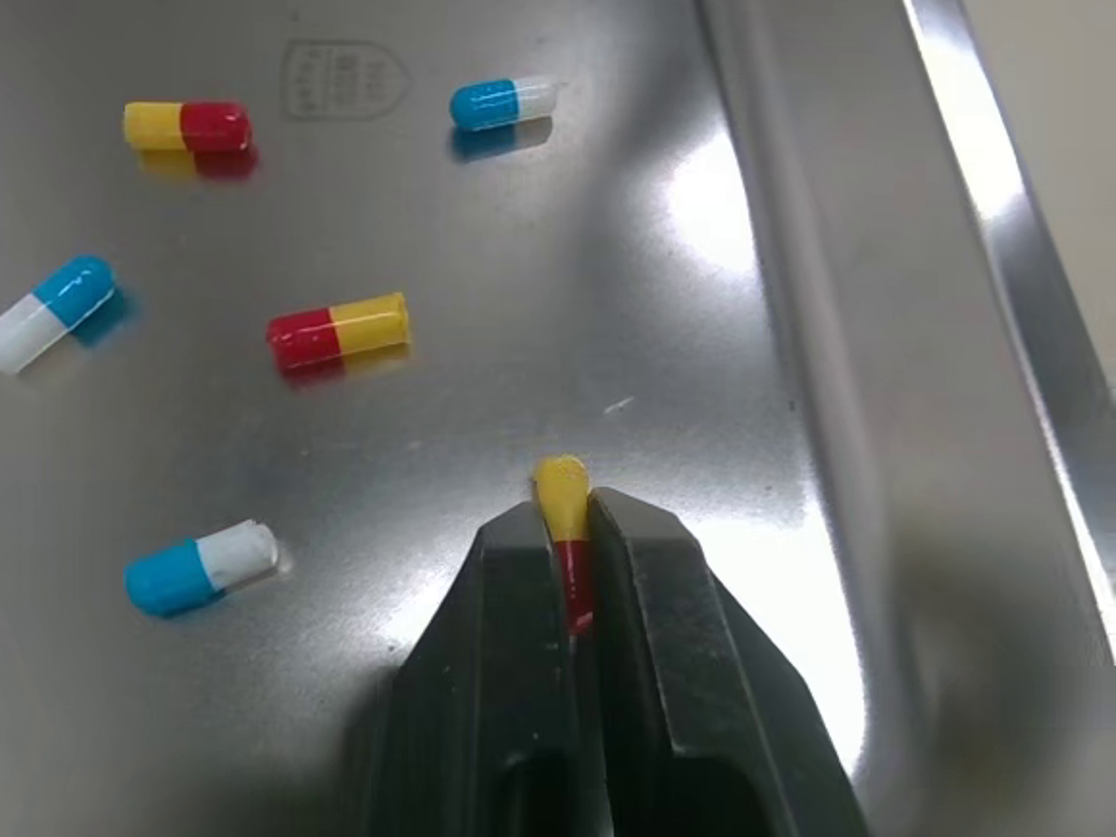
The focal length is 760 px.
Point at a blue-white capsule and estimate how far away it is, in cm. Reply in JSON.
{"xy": [503, 102], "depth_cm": 12.8}
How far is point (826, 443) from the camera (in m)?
0.108
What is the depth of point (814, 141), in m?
0.122
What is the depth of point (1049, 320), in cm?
9.6
